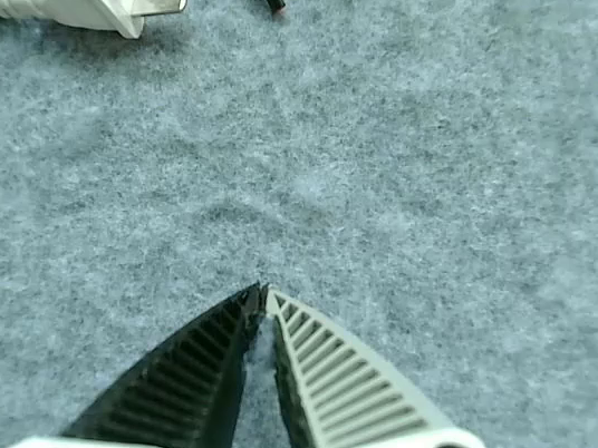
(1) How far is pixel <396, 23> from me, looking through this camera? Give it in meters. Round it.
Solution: Pixel <396, 23> sits about 0.13 meters away.
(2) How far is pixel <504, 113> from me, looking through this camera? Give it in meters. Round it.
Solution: Pixel <504, 113> sits about 0.13 meters away.
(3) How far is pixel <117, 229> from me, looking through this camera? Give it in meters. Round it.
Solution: Pixel <117, 229> sits about 0.13 meters away.
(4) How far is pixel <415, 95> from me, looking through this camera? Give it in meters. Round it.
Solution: Pixel <415, 95> sits about 0.13 meters away.
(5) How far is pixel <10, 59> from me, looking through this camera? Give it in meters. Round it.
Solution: Pixel <10, 59> sits about 0.13 meters away.
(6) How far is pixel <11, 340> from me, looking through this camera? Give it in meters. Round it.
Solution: Pixel <11, 340> sits about 0.13 meters away.
